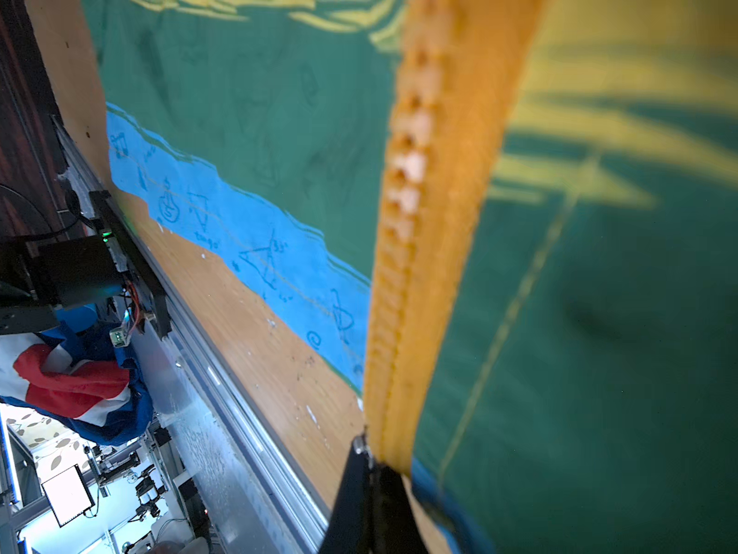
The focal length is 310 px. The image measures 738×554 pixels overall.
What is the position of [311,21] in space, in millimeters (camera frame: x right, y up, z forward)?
(-11, 45, 57)

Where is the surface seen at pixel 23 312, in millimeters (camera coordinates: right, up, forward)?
(-318, -30, 273)

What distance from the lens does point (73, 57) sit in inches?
10.54

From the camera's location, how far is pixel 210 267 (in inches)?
6.64

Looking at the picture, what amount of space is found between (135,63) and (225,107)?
0.074 metres

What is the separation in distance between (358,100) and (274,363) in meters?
0.126

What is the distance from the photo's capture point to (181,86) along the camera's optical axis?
104mm

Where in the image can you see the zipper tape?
(417, 240)

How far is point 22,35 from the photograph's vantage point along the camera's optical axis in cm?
39.3

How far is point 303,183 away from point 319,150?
1.1cm

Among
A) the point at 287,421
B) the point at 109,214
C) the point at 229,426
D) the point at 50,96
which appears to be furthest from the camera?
the point at 50,96

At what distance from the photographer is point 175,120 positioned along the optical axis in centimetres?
11.7

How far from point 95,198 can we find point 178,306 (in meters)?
0.215

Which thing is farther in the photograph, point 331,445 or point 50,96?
point 50,96

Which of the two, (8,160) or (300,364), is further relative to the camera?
(8,160)

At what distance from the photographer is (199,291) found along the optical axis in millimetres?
199

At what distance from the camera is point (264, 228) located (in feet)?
0.335

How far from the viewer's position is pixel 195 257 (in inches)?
7.23
